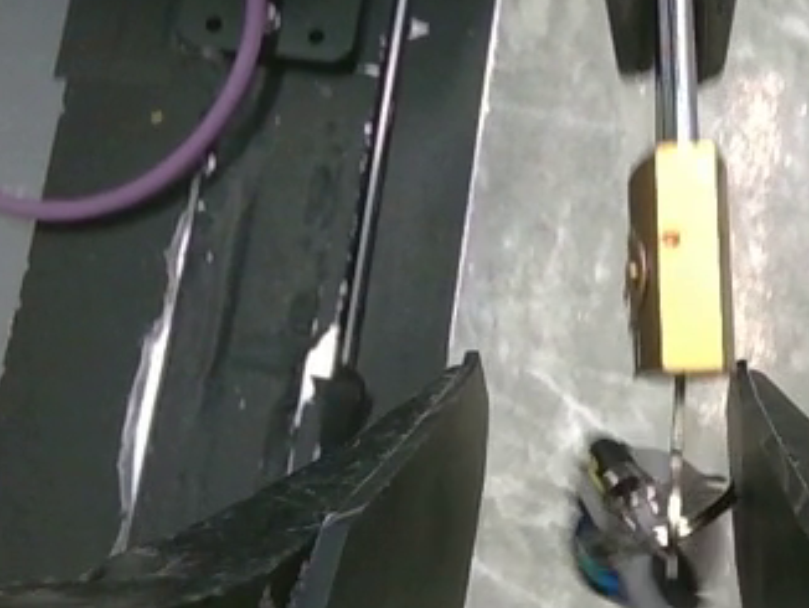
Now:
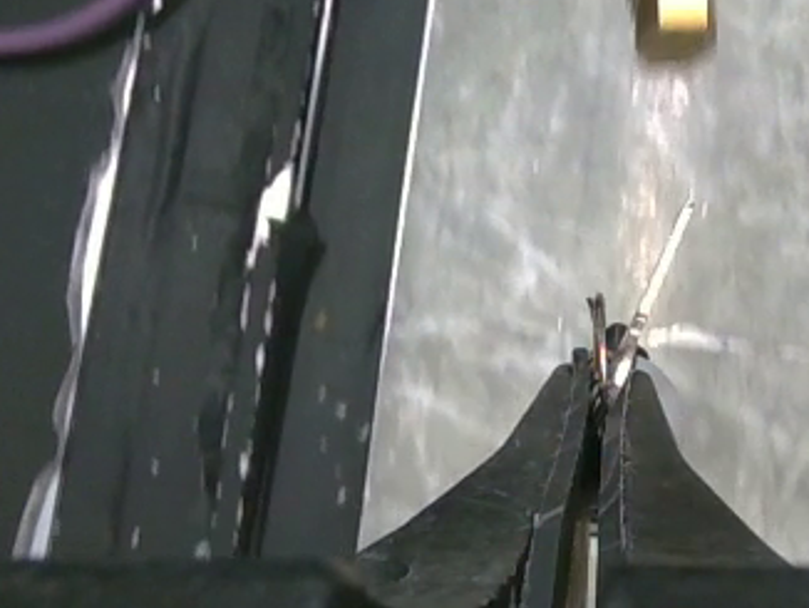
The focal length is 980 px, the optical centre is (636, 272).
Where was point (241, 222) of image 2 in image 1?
[288, 383]
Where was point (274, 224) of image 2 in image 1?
[319, 383]
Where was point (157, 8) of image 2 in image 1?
[211, 171]
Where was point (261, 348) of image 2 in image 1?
hidden
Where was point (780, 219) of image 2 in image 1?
out of view
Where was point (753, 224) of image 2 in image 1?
[806, 371]
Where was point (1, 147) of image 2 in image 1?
[62, 314]
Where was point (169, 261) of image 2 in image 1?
[218, 423]
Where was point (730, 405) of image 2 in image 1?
hidden
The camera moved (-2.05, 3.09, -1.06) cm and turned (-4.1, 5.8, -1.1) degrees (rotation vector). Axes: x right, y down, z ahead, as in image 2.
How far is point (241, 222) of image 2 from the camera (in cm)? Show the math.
Same point in image 1: (288, 383)
Lens distortion: small
Without the rotation = (288, 383) rotated by (4.1, -5.8, 1.1) degrees = (172, 308)
Disparity in y = 308 - 222 = 86 px
Pixels from centre = 308 - 272 = 36 px
Depth = (focal length * move down - pixels from centre * move ahead) / disparity = (980 * 3.09 - 36 * (-1.06)) / 86 = (3028.2 - (-38.16)) / 86 = 3066.36 / 86 = 35.7 cm
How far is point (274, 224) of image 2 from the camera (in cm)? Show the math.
Same point in image 1: (319, 383)
Lens distortion: small
Without the rotation = (319, 383) rotated by (4.1, -5.8, 1.1) degrees = (206, 308)
Disparity in y = 308 - 224 = 84 px
Pixels from centre = 308 - 272 = 36 px
Depth = (focal length * move down - pixels from centre * move ahead) / disparity = (980 * 3.09 - 36 * (-1.06)) / 84 = (3028.2 - (-38.16)) / 84 = 3066.36 / 84 = 36.5 cm
